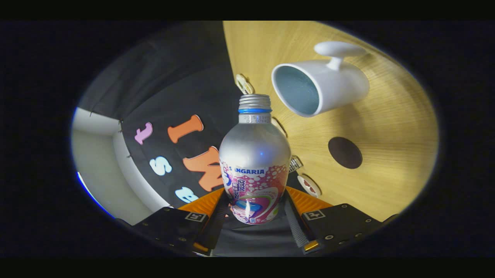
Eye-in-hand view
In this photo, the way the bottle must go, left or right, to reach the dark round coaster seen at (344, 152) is right.
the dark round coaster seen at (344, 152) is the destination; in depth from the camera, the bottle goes farther
